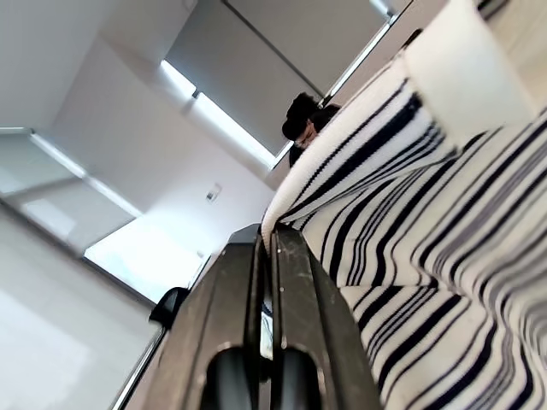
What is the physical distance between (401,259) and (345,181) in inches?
3.38

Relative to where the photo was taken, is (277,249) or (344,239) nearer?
(277,249)

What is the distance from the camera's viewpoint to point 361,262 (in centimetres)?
13.7

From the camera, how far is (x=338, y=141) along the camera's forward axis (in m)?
0.07

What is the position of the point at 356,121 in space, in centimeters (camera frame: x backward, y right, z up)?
(-6.9, 2.2, 2.6)

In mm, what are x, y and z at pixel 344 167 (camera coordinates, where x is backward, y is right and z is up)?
(-74, 20, 15)

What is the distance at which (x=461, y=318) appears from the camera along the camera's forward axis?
0.14 meters

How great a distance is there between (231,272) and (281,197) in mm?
27

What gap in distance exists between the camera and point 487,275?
0.14m

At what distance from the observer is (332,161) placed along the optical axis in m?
0.07

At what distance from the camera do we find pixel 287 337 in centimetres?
5.6

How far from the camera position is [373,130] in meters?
0.07

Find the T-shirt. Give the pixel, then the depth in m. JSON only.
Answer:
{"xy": [410, 231], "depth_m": 0.134}

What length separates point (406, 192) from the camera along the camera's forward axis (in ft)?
0.40

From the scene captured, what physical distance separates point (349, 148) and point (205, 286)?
5.3 centimetres

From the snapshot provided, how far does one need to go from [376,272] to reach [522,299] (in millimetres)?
84
